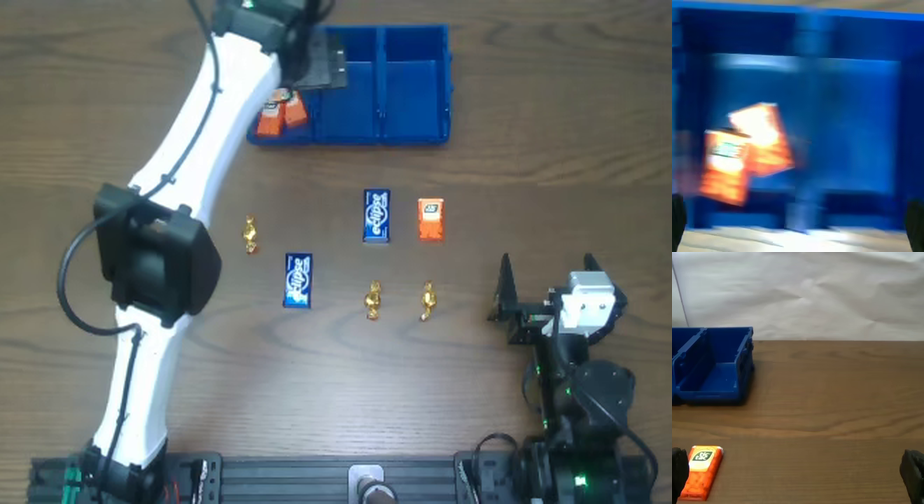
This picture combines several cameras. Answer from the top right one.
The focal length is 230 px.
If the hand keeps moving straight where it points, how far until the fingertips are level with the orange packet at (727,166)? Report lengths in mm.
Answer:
85
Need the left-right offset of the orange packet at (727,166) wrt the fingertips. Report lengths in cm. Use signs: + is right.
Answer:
-6.0
